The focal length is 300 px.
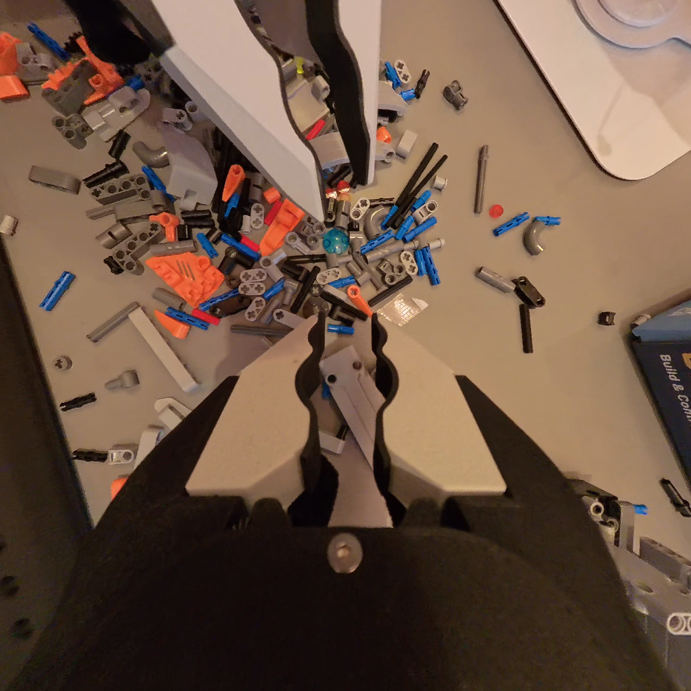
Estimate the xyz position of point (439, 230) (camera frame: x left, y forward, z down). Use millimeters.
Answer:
(-60, 192, -73)

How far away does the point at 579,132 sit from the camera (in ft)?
0.657

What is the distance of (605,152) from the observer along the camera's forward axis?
0.198m

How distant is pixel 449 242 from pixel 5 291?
0.252 m

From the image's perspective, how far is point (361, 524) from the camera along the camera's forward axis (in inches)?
7.13

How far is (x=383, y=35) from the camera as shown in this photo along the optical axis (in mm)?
193

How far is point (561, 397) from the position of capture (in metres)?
0.193

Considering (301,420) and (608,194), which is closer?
(301,420)

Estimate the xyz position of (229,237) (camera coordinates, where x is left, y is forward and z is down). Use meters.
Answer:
(0.067, 0.175, -0.063)

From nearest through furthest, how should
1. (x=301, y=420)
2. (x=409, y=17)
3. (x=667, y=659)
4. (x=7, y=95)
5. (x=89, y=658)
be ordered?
(x=89, y=658) → (x=301, y=420) → (x=667, y=659) → (x=7, y=95) → (x=409, y=17)

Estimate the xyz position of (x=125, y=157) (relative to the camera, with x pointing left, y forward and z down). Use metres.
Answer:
(0.129, 0.178, -0.111)

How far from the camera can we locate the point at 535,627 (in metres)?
0.042

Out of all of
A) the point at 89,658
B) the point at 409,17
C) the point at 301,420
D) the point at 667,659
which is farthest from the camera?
the point at 409,17

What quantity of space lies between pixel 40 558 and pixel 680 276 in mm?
410

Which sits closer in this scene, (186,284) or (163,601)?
(163,601)

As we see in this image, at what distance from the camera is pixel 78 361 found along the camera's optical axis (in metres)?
0.173

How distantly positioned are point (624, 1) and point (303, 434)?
333 mm

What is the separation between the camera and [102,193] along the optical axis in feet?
0.555

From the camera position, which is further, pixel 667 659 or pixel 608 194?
pixel 608 194

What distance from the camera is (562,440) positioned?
0.629 feet

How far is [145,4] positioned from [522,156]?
0.213 meters

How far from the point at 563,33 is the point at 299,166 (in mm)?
238

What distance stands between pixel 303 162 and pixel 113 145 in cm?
14.9
